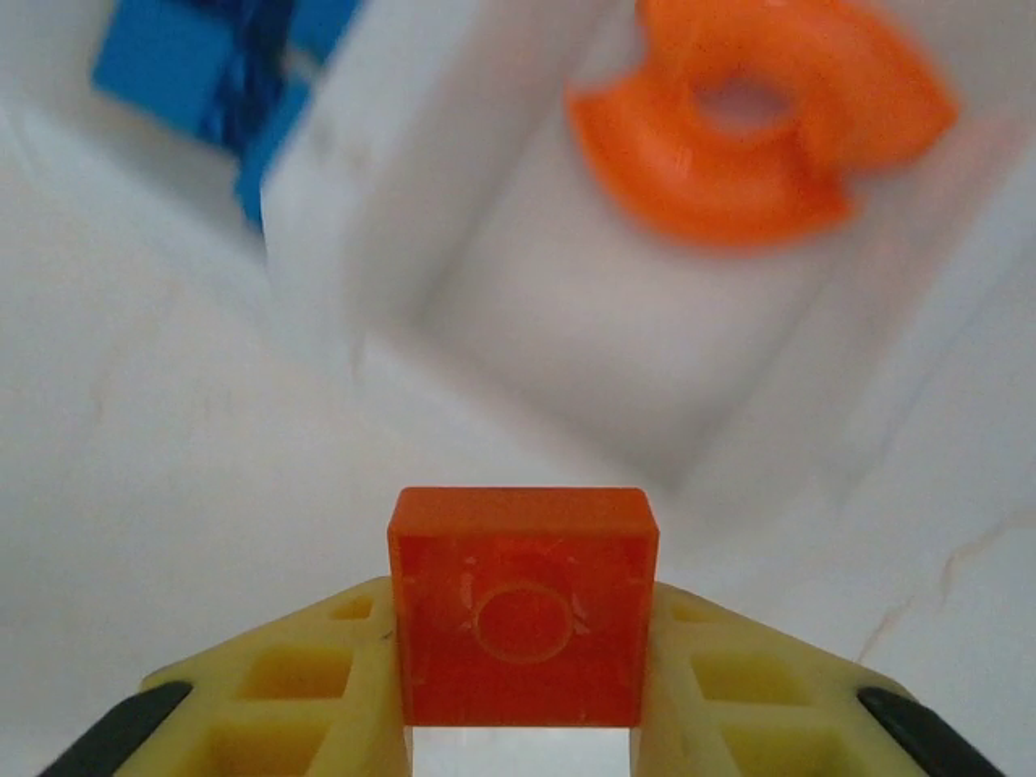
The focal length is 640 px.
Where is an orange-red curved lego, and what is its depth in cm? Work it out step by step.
Position in the image: (696, 182)
Edge pixels: (570, 119), (842, 219)
Span in the image = sqrt((842 - 570)^2 + (219 - 119)^2) = 290 px
Real span: about 8.0 cm
Depth = focal length * real span / span in the image = 640 * 8.0 / 290 = 17.7 cm
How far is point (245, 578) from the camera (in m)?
0.22
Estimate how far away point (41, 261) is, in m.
0.23
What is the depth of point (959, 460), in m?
0.18
